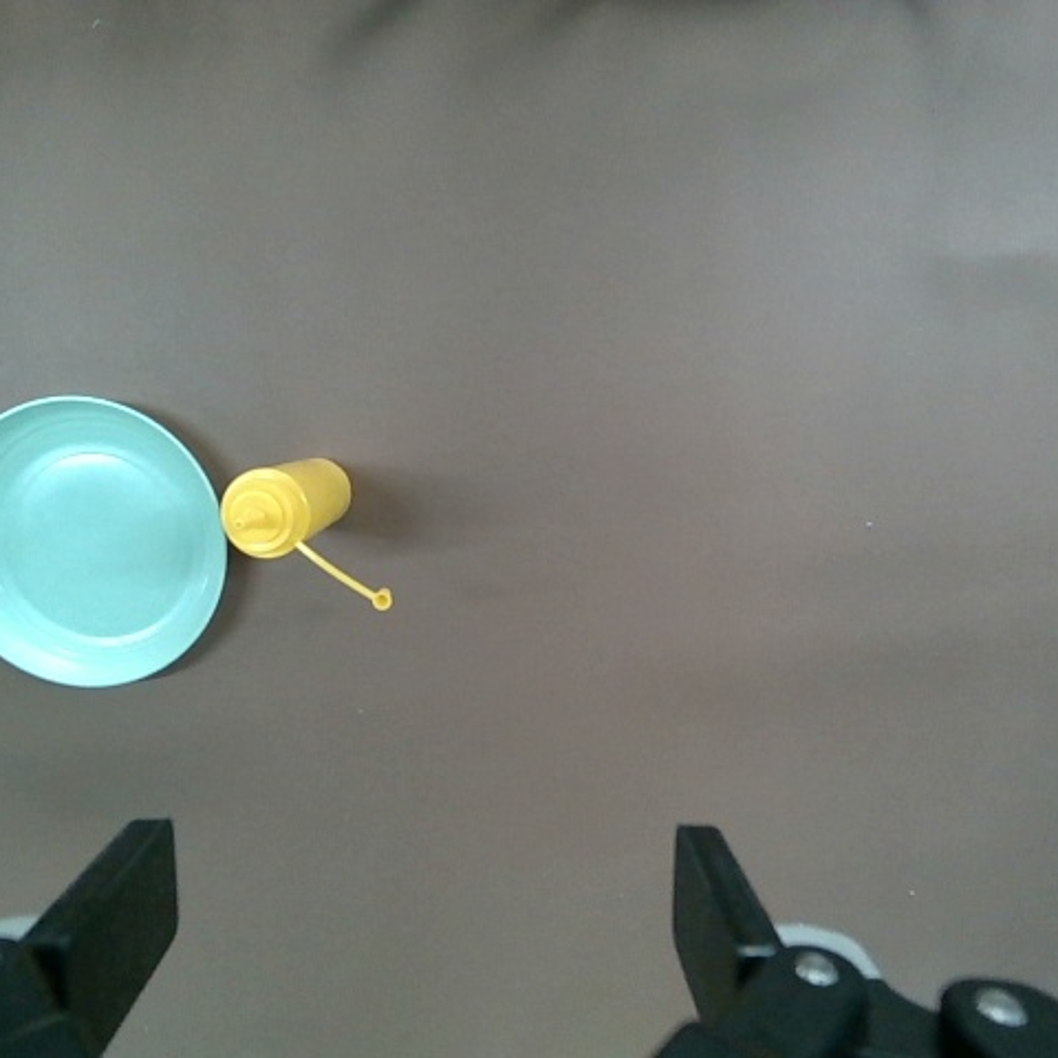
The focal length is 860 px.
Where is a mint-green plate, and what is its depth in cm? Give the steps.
Position in the image: (78, 534)
Edges: (81, 397), (81, 686)
Span in pixels = 686 - 397 = 289 px
Actual span ≈ 19.8 cm
Distance from the camera = focal length * actual span / span in pixels = 860 * 19.8 / 289 = 58.9 cm
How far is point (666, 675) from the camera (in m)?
0.604
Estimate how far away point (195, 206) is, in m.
0.561
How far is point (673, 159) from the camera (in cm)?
55.3
